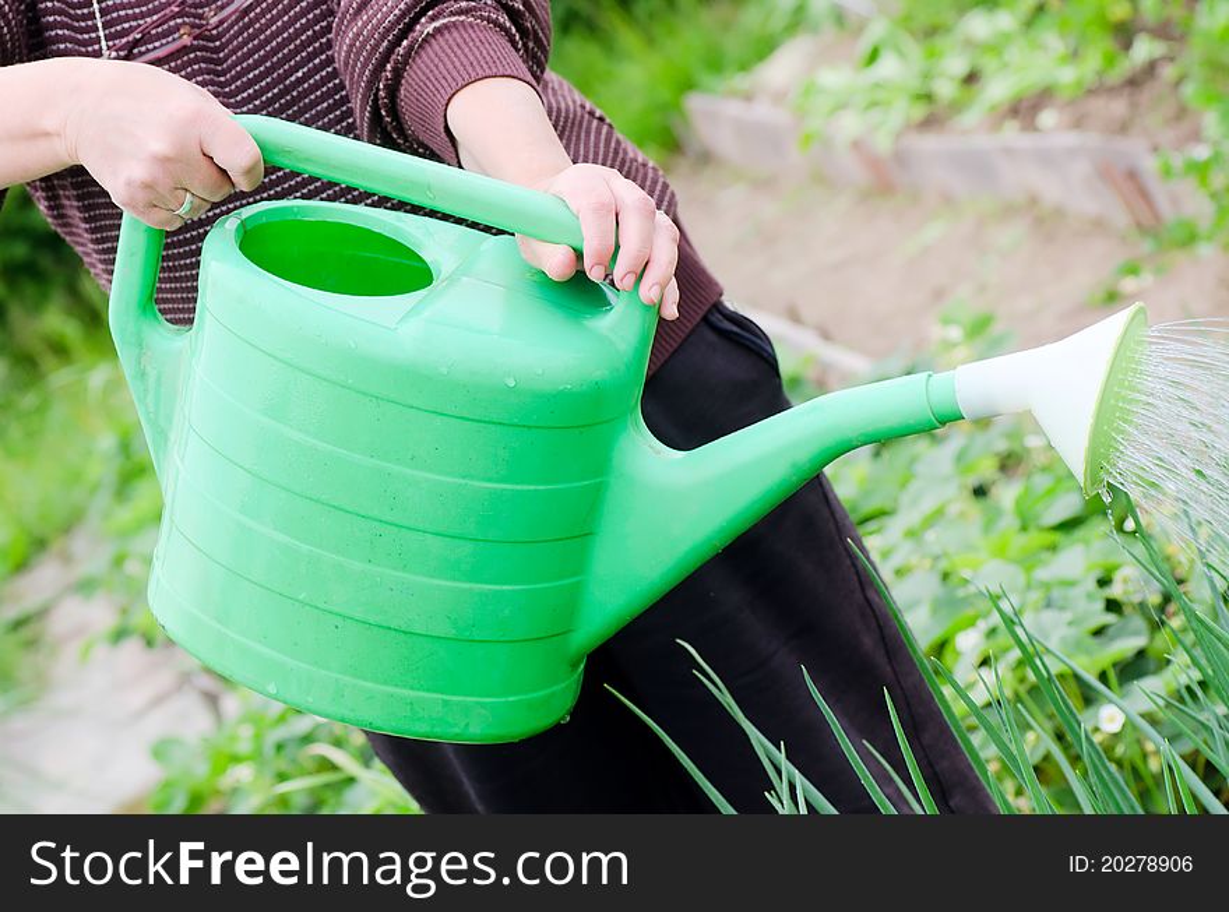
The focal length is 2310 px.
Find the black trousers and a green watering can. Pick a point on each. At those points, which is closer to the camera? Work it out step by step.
Black trousers: pixel (742, 644), depth ≈ 159.7 cm
Green watering can: pixel (439, 453), depth ≈ 128.4 cm
Comparison: 128.4 < 159.7
Closer to the camera: green watering can
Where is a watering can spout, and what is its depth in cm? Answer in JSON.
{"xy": [731, 488], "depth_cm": 133.5}
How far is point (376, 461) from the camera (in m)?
1.284
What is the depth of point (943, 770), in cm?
163.9
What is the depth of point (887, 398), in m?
1.295
